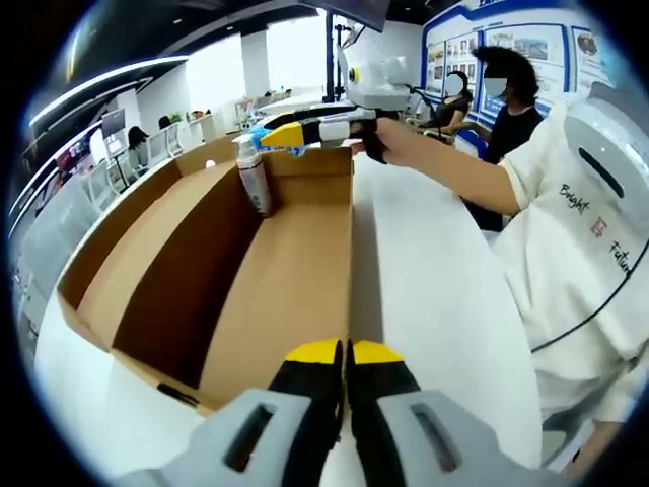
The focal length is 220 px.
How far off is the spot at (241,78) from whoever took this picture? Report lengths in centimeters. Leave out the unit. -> 308.7
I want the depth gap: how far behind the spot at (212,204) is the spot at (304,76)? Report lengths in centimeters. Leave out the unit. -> 305.7
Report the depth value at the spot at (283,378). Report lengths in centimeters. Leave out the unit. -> 7.2
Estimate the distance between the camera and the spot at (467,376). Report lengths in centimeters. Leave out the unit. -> 13.8
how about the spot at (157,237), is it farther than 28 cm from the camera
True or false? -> false
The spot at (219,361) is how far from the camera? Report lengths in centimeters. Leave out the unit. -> 14.4
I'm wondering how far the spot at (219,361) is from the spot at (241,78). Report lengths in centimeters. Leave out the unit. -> 508.1
